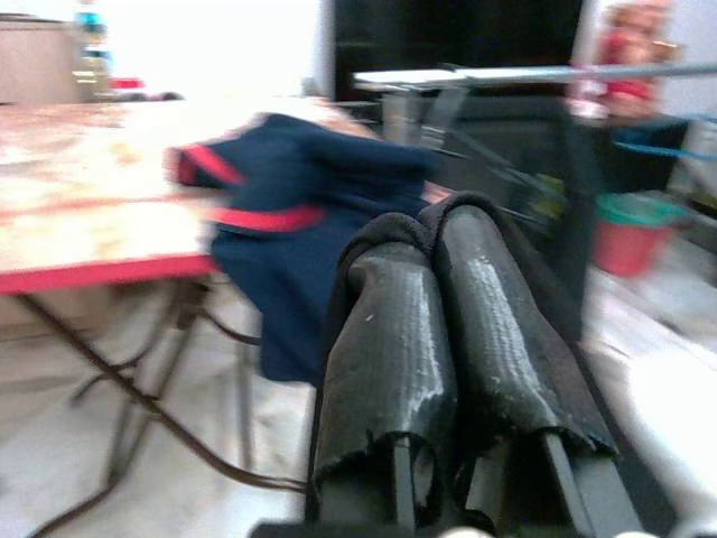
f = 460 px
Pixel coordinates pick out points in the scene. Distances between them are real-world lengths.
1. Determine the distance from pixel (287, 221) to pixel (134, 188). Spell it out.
twenty centimetres
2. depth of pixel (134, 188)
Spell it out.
forty-five centimetres
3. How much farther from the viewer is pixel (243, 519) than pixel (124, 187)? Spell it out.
forty-one centimetres
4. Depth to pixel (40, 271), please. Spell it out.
thirty-two centimetres
